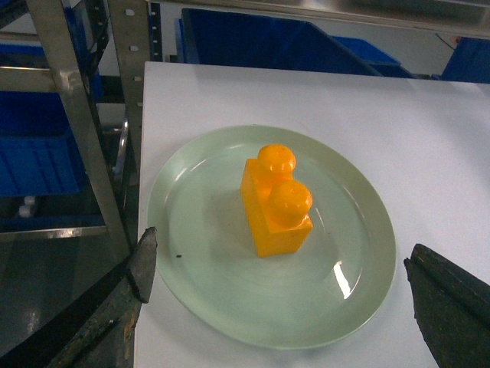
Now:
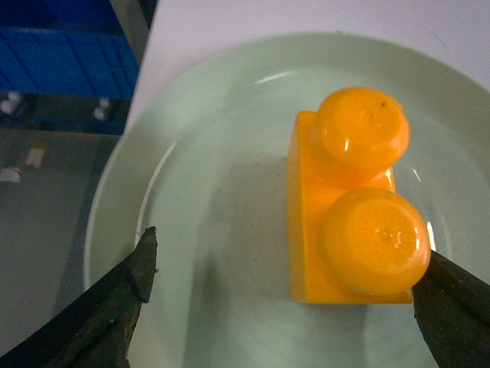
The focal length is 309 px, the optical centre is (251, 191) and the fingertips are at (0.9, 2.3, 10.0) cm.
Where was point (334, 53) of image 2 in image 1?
[254, 134]
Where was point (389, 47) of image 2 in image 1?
[280, 130]
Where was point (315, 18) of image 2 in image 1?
[238, 118]
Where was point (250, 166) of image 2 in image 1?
[221, 195]
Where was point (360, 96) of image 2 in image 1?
[274, 147]
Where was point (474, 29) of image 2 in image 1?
[318, 120]
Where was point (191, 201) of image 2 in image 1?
[191, 217]
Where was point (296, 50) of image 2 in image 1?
[235, 135]
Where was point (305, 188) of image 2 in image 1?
[258, 189]
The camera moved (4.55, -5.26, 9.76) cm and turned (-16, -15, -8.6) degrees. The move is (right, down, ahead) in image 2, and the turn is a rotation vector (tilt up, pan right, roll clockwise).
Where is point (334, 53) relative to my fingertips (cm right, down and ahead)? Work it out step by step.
Same point in image 1: (254, 134)
Lens distortion: small
Without the rotation = (254, 134) rotated by (16, 15, 8.6) degrees = (359, 40)
Shift in x = 359 - 334 = 25 px
Pixels from centre = 359 - 251 = 108 px
Depth = (focal length × move right - pixels from centre × move ahead) / shift = (309 × 4.55 - 108 × 9.76) / 25 = (1405.95 - 1054.08) / 25 = 351.87 / 25 = 14.1 cm
Right of the camera = (x - centre x) × depth / focal length = (334 - 251) × 14.1 / 309 = 3.8 cm
Down from the camera = (y - centre y) × depth / focal length = (53 - 191) × 14.1 / 309 = -6.3 cm
Offset = (right, down, depth) - fingertips = (3.8, -6.3, 14.1) - (0.9, 2.3, 10.0) = (2.9, -8.6, 4.1) cm
Between the fingers? no
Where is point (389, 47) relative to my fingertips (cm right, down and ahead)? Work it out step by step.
Same point in image 1: (280, 130)
Lens distortion: small, but the parallax is too slight for a reliable depth
Depth by eye ≈ 14.5 cm
Right of the camera = (x - centre x) × depth / focal length = (389 - 251) × 14.5 / 309 = 6.5 cm
Down from the camera = (y - centre y) × depth / focal length = (47 - 191) × 14.5 / 309 = -6.8 cm
Offset = (right, down, depth) - fingertips = (6.5, -6.8, 14.5) - (0.9, 2.3, 10.0) = (5.6, -9.1, 4.5) cm
Between the fingers? no
